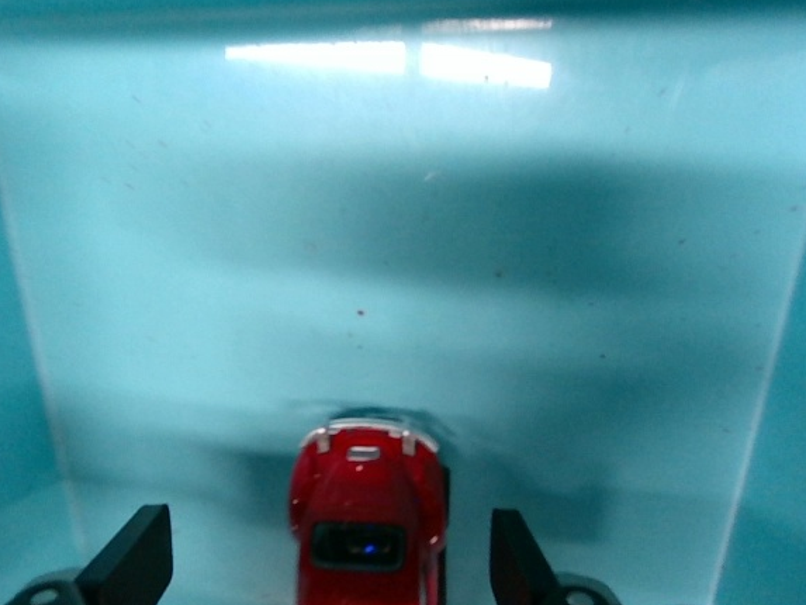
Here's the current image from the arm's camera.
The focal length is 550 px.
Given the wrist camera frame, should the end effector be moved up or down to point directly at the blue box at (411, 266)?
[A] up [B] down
A
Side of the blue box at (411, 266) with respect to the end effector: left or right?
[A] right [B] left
A
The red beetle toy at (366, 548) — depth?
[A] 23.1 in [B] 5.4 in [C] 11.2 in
B
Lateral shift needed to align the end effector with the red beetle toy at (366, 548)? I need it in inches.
Right: 0.4 in
